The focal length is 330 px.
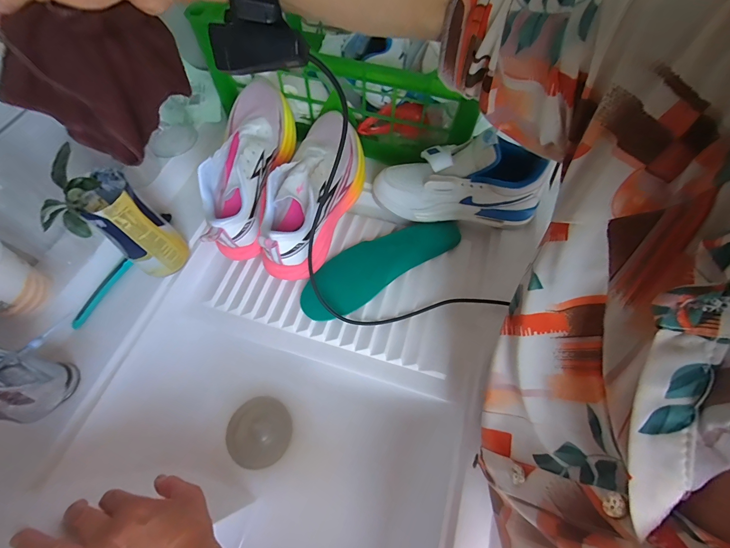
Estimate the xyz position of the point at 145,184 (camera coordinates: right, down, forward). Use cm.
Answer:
(-33.3, -13.7, 50.2)

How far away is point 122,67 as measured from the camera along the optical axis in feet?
0.825

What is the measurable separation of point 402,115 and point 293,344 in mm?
366

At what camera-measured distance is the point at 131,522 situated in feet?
0.947

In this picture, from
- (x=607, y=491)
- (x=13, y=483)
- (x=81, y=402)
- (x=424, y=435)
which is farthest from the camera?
(x=424, y=435)

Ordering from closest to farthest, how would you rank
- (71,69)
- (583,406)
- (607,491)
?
(607,491) < (583,406) < (71,69)

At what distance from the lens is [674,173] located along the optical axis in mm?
158

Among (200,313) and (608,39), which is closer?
(608,39)

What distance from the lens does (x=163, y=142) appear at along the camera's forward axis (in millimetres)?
512

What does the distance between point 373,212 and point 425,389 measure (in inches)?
11.31

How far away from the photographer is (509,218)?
1.615 ft

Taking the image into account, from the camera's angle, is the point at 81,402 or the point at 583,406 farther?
the point at 81,402

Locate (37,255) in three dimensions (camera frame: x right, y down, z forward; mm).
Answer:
(-385, -21, 388)

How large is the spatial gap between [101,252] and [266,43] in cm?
34.6

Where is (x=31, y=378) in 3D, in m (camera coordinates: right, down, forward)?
(-0.314, 0.098, 0.312)

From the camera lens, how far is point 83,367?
408 mm

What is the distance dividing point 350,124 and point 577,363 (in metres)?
0.450

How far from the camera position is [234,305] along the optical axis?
1.575ft

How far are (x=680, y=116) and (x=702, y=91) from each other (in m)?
0.011

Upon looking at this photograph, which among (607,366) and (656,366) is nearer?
(656,366)

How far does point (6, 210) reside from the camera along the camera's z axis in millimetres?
358

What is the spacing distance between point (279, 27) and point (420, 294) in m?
0.339

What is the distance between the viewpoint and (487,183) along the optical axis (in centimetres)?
42.1
